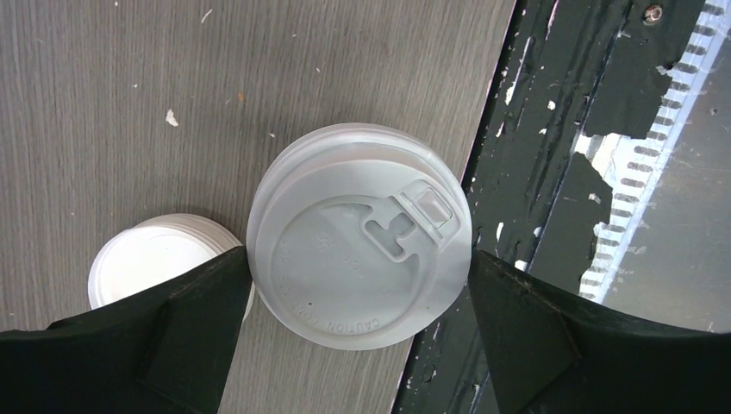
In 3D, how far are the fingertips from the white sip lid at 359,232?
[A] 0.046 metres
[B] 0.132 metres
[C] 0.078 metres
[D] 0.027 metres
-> D
